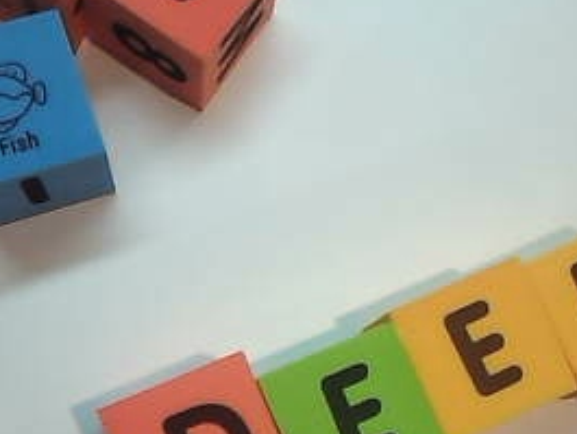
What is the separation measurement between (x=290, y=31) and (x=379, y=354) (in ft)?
0.469

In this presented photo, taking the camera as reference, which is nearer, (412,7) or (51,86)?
(51,86)

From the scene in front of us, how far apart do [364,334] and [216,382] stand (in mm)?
51

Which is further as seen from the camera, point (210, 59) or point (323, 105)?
point (323, 105)

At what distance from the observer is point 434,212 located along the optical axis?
38.7cm

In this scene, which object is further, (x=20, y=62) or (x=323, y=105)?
(x=323, y=105)

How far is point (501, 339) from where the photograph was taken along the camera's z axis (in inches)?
12.90

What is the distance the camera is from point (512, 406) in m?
0.322

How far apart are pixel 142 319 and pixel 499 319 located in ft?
0.429

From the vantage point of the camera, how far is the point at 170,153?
38.2 centimetres

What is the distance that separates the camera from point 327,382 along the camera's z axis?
1.042 feet

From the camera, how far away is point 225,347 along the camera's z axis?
366 millimetres

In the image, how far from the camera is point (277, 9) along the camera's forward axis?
0.400 m

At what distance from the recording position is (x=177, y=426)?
30.9cm

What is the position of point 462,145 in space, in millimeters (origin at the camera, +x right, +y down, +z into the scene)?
(69, -28, 395)

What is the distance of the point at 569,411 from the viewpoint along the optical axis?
1.227ft

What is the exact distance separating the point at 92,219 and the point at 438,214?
0.132 metres

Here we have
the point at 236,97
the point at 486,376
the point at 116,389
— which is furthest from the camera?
the point at 236,97

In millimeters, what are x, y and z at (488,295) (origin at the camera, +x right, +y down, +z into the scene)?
(68, 26, 331)

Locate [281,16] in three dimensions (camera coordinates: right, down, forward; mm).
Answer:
(-2, -78, 400)

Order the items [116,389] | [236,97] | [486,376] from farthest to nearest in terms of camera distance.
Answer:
[236,97] → [116,389] → [486,376]

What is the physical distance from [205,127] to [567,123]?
145 millimetres

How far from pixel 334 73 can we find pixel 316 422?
0.484 feet
